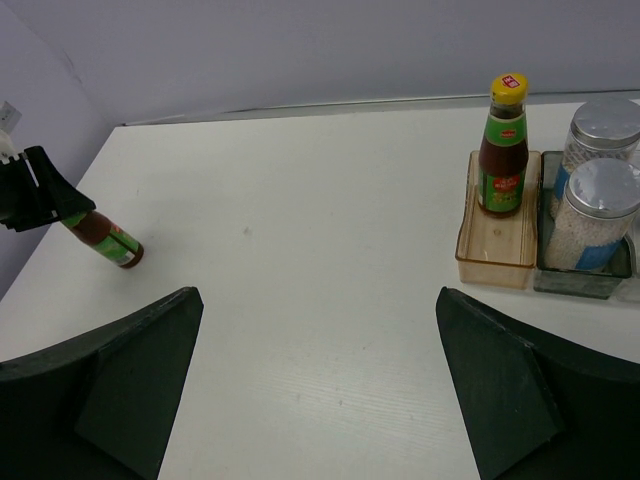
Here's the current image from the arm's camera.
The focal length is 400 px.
Q: What's the length of the vector from the taller yellow-labelled bottle located at 503,157 to the yellow cap located at 510,87 in centimeters?
A: 8.0 centimetres
Q: The taller yellow-labelled bottle located at 503,157 width in centimeters?
A: 4.7 centimetres
Q: Compare the depth of the taller yellow-labelled bottle located at 503,157 and the yellow cap located at 510,87; which is closer to the camera?
A: The yellow cap
